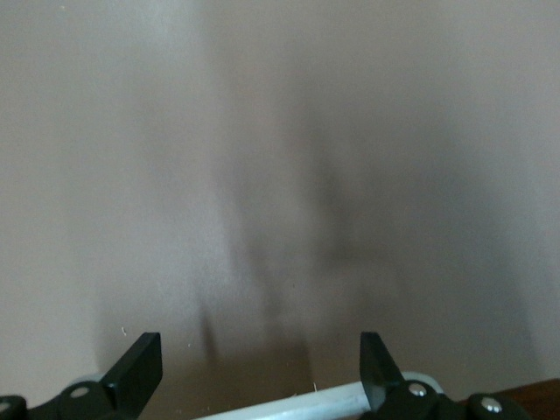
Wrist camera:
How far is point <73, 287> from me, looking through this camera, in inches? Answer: about 11.2 in
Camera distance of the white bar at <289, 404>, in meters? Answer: about 0.175 m
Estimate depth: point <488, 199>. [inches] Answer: about 11.2 in
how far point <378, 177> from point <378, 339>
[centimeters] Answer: about 17.4 cm
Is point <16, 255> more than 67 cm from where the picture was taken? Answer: no
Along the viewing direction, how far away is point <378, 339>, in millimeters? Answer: about 139 mm
